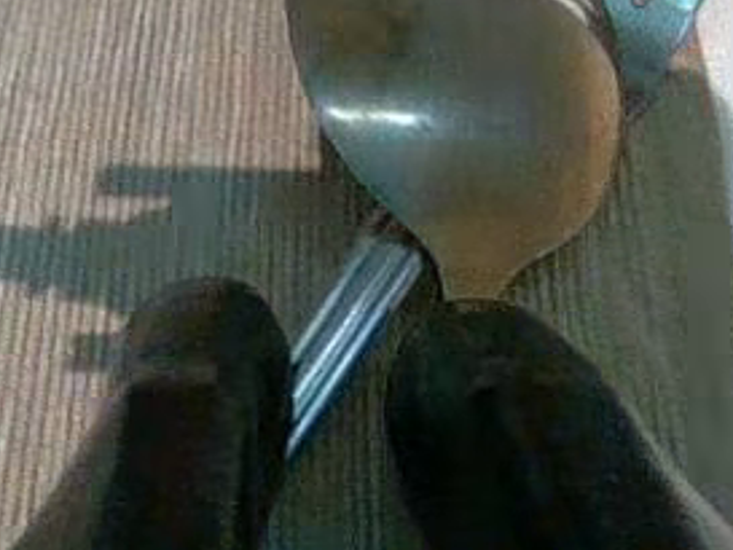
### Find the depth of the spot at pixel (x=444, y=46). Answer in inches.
5 inches

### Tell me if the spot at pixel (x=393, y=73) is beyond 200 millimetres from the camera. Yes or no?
No

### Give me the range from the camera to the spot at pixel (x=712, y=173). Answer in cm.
12 centimetres

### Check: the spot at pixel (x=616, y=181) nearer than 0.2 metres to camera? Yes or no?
Yes

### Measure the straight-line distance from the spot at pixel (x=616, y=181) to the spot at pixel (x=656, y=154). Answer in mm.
6 millimetres

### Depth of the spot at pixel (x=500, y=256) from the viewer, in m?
0.12 metres

